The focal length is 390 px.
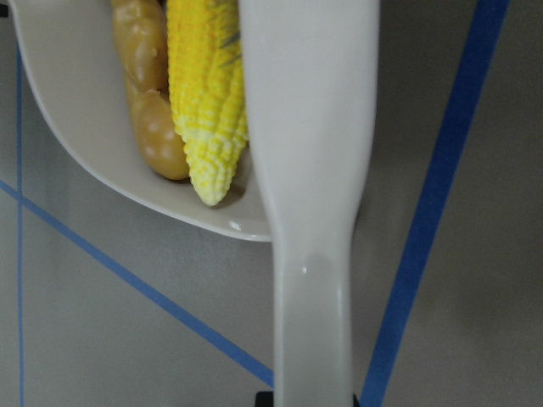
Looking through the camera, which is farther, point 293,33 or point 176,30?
point 176,30

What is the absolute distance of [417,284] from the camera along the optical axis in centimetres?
16.2

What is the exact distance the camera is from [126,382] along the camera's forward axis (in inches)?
12.57

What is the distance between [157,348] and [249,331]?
3.86 inches

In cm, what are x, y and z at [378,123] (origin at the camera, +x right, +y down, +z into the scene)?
(4.4, -3.3, 16.4)

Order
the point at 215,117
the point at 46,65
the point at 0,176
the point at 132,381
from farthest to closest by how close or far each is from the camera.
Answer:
the point at 0,176 → the point at 132,381 → the point at 46,65 → the point at 215,117

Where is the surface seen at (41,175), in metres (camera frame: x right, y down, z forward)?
(-0.219, -0.025, 0.372)

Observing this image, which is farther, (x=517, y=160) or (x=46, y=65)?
(x=46, y=65)

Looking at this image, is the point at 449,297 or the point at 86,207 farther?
the point at 86,207

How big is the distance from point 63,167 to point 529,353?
353mm

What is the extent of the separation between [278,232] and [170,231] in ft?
0.548

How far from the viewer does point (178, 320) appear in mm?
265

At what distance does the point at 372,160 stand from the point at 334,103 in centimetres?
7.1

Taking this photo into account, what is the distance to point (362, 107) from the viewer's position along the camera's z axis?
0.103 metres

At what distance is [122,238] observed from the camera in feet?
0.976

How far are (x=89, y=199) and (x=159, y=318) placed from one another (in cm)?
11.7

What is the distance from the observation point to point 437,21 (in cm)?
14.5

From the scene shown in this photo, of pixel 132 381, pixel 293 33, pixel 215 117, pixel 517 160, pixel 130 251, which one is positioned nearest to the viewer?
pixel 293 33

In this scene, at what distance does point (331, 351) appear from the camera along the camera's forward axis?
0.344 feet

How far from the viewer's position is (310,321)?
0.106 meters

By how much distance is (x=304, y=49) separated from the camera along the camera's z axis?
0.101m

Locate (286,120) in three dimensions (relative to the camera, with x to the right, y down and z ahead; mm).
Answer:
(4, -22, 105)
